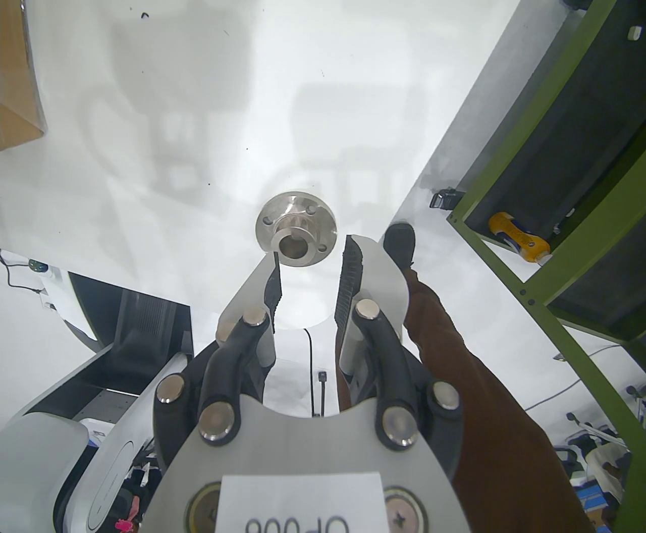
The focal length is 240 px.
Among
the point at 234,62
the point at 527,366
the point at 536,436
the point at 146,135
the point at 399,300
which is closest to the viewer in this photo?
the point at 399,300

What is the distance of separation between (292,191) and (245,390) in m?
0.119

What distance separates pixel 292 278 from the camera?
20.2 centimetres

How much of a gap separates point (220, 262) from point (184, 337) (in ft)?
2.352

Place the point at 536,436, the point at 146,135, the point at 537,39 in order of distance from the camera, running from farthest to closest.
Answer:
the point at 537,39 > the point at 536,436 > the point at 146,135

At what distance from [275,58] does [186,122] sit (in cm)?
6.2

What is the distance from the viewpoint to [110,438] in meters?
0.452

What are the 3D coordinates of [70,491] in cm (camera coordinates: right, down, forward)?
(-40.7, 39.0, 36.1)

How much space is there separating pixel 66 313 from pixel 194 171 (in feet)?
2.891

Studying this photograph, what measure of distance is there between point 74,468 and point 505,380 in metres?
1.874

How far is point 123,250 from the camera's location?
0.196m

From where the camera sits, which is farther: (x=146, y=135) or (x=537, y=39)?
(x=537, y=39)

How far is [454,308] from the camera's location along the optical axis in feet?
3.415

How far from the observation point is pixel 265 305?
0.093m

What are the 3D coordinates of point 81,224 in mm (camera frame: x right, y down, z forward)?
(-180, -29, 183)

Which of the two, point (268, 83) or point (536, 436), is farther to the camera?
point (536, 436)

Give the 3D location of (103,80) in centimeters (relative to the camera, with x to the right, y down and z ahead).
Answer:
(-11.5, -10.1, 12.5)

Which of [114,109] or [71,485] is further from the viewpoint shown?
[71,485]

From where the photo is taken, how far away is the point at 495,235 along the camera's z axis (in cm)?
65.7

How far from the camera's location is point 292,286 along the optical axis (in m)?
0.207

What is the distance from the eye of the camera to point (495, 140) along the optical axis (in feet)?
2.153

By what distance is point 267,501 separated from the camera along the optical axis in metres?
0.046

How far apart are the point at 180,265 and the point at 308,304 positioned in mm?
113
